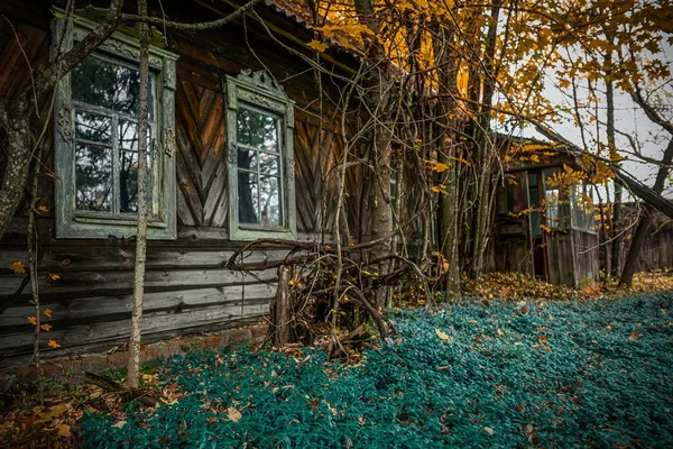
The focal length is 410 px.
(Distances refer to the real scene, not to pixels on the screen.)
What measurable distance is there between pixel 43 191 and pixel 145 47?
1.65m

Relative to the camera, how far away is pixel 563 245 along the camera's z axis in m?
10.6

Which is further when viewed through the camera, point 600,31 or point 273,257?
point 273,257

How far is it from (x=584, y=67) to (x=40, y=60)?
555cm

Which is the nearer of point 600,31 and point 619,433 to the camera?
point 619,433

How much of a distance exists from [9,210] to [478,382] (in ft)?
10.8

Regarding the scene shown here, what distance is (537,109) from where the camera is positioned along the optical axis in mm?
8141

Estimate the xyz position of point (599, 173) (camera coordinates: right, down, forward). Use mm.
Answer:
(4143, -804, 6391)

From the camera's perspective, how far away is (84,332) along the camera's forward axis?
147 inches

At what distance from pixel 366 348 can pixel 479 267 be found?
5.79 metres

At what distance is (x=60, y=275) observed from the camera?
362 centimetres

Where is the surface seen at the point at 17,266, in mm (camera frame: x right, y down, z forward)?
(-2572, 339, 3270)

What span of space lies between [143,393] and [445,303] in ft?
14.6

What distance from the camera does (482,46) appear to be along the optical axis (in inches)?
299

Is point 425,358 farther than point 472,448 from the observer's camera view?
Yes

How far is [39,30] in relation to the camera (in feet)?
11.8

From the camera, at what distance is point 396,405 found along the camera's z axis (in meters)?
2.54

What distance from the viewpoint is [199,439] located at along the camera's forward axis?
201 cm

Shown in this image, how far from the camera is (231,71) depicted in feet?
17.7

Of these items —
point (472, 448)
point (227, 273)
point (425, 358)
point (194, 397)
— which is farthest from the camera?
point (227, 273)

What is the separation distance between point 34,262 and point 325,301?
237cm

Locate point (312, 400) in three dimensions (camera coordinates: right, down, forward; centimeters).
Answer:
(-15, 106, 244)

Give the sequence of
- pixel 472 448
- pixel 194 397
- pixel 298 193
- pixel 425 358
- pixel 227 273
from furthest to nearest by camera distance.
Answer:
1. pixel 298 193
2. pixel 227 273
3. pixel 425 358
4. pixel 194 397
5. pixel 472 448
